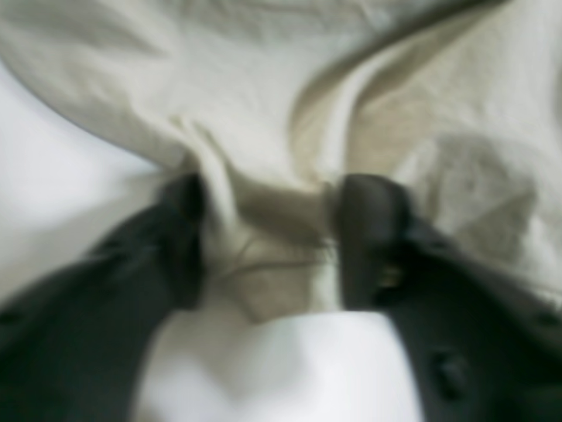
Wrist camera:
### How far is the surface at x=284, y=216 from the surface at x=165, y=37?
They're about 7.1 cm apart.

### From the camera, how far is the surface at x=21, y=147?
10.2 cm, roughly.

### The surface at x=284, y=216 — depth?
Approximately 9.8 cm.

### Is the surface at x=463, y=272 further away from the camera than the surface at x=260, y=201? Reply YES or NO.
NO

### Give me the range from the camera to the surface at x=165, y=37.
Estimated at 10.5 cm.

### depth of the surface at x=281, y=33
It's roughly 11.2 cm from the lens.

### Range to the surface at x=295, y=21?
Estimated at 11.3 cm.

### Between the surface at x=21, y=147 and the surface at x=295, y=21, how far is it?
The distance is about 10.1 cm.

